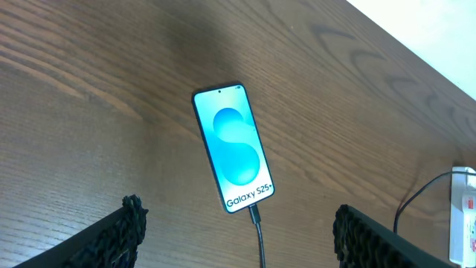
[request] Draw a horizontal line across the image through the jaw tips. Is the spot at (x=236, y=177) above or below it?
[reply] In the image, the spot at (x=236, y=177) is above the jaw tips.
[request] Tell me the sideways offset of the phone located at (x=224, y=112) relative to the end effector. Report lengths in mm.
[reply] Best guess: 20mm left.
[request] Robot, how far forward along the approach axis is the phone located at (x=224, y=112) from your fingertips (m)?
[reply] 0.220m.
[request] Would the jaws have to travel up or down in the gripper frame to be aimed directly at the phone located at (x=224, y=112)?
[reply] Shift down.
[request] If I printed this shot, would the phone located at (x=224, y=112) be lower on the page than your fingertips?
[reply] No.
